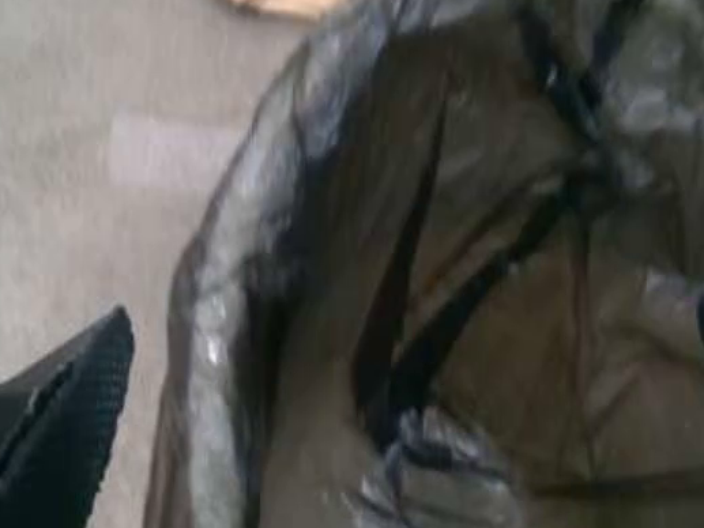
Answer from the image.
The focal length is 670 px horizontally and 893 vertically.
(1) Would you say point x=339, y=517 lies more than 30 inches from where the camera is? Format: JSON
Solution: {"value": false}
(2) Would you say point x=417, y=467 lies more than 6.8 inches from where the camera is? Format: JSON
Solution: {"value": true}
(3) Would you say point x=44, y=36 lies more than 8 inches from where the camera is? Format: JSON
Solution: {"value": true}
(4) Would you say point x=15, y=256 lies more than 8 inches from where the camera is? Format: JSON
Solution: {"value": true}
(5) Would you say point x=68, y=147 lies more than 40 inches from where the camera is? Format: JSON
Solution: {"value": false}
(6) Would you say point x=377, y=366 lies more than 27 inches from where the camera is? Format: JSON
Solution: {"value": false}
